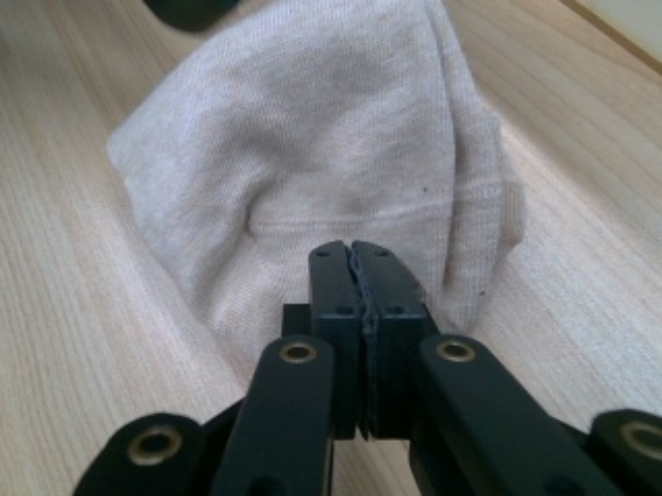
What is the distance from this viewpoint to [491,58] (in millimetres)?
143

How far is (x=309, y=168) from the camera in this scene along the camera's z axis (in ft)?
0.304

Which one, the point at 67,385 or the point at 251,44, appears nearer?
the point at 251,44

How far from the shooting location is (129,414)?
116 mm

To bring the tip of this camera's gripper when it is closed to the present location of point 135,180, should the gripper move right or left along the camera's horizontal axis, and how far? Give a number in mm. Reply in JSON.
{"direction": "left", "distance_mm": 49}

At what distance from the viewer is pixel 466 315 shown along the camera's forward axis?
0.094 meters

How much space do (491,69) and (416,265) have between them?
0.085m

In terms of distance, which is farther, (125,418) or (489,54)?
(489,54)

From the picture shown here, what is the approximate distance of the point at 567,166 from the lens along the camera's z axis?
5.00 inches

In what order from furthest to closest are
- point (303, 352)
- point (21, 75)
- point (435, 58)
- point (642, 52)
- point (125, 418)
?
point (21, 75) → point (642, 52) → point (125, 418) → point (435, 58) → point (303, 352)

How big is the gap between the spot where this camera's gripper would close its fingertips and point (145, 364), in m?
0.060

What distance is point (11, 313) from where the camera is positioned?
5.16 inches

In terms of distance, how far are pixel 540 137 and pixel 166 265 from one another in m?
0.108

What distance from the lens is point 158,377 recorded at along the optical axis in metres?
0.119

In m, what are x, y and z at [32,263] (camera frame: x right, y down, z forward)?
(-0.094, 0.005, 0.136)

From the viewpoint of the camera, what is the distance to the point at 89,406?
0.118m

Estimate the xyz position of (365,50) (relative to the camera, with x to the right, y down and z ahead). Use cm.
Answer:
(0.6, -3.6, 8.3)

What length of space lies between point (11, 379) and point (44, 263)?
1.38 inches

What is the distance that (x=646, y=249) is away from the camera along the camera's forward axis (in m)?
0.116

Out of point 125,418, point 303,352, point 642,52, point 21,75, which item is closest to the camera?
point 303,352

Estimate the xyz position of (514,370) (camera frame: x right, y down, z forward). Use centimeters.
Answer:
(4.4, 2.9, 10.9)

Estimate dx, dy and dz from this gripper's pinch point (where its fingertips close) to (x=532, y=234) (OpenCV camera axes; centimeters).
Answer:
(5.0, -1.0, 0.8)

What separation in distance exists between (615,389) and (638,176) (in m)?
0.057

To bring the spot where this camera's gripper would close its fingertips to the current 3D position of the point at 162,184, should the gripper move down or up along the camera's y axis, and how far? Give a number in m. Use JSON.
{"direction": "up", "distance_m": 0.020}

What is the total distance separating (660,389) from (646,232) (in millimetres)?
39

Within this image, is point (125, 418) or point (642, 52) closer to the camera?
point (125, 418)

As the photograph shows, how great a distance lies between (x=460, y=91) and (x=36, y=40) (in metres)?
0.176
